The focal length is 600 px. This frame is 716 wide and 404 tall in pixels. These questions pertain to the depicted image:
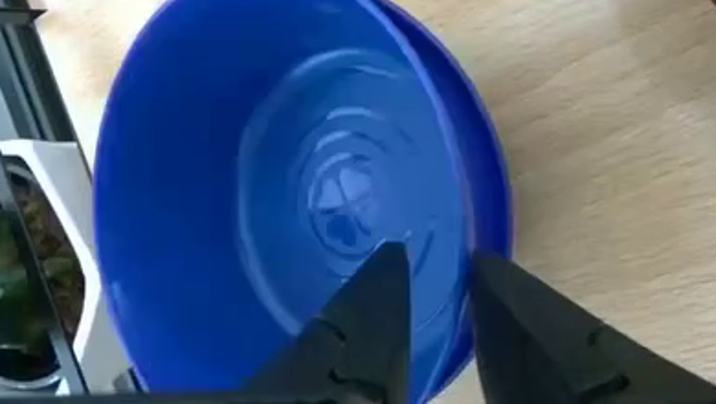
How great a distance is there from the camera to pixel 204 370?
0.158m

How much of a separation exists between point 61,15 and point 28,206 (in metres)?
0.097

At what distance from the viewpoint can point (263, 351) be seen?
0.555 feet

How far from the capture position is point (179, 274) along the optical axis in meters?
0.170

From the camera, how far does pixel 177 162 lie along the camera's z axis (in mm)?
170

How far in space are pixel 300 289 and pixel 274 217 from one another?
0.022m

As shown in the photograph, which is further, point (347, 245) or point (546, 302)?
point (347, 245)

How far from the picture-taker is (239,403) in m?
0.036

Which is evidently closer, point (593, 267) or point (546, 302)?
point (546, 302)

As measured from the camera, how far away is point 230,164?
178 millimetres

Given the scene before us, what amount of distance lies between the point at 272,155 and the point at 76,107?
0.419 ft

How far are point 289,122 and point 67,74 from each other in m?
0.139

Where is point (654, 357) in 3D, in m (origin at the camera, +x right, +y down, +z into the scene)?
(0.033, 0.017, 0.066)

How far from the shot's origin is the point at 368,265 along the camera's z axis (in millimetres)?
97

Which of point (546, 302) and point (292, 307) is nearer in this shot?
point (546, 302)

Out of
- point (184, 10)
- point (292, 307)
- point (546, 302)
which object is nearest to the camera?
point (546, 302)

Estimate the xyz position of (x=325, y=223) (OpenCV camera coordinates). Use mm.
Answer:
(-9, 6, 173)

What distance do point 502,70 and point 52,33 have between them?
196 mm

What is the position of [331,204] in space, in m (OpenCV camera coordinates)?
(-0.007, 0.001, 0.171)

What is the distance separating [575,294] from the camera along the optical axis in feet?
0.571

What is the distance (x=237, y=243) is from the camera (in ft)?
0.596

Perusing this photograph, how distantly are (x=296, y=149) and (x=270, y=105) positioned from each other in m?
0.015

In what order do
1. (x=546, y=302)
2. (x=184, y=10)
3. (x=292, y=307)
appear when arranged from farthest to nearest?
(x=292, y=307) > (x=184, y=10) > (x=546, y=302)
